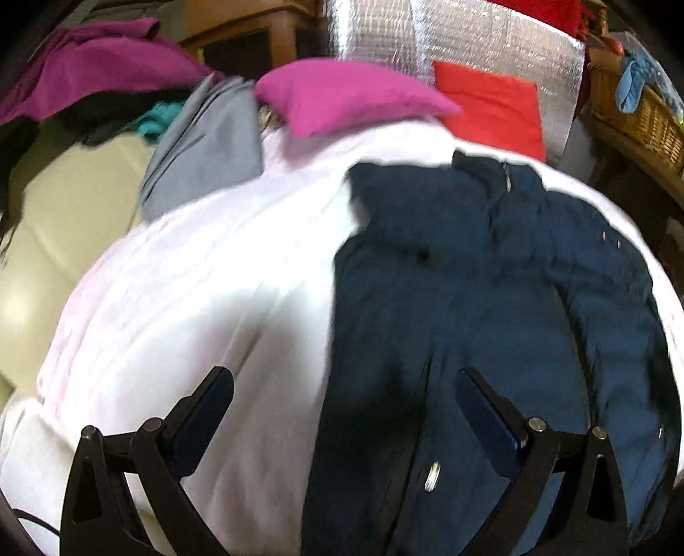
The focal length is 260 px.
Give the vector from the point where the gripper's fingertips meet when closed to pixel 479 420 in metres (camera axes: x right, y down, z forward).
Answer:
(0.052, 0.013, -0.050)

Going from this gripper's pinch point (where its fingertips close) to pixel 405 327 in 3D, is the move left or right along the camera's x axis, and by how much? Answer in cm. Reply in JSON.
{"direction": "right", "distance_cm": 4.7}

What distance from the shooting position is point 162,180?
0.395 meters

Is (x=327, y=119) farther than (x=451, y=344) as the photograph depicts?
Yes

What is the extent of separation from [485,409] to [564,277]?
225 millimetres

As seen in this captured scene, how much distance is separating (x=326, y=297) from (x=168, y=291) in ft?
0.724

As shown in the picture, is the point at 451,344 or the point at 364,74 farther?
the point at 364,74

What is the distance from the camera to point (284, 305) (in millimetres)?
270

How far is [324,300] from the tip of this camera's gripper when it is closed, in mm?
145

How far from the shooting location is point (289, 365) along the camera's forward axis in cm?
22.9

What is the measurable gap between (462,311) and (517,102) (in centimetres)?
92.6

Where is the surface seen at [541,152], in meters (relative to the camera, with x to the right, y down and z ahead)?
(0.672, -0.476, 0.592)

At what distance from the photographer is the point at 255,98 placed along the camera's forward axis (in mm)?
475

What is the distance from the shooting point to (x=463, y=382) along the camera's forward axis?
0.097m

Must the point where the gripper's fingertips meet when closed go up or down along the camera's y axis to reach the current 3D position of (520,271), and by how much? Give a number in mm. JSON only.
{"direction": "up", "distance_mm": 56}

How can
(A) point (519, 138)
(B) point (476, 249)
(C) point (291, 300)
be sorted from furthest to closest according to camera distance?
(A) point (519, 138)
(C) point (291, 300)
(B) point (476, 249)

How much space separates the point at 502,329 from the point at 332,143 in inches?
19.64

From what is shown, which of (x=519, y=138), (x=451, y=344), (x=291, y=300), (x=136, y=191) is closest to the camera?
(x=451, y=344)

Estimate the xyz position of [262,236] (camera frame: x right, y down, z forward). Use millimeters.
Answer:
(-111, -79, 349)

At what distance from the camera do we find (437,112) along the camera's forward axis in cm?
44.0

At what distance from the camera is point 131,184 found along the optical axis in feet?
1.138

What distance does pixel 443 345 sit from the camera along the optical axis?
176 mm

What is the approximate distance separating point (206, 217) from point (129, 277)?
0.171 m

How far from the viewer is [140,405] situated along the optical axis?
0.659ft

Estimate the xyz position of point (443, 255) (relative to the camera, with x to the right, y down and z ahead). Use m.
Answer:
(0.093, -0.035, 0.225)

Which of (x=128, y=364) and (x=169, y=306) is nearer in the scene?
(x=128, y=364)

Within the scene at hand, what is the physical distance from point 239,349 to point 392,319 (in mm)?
152
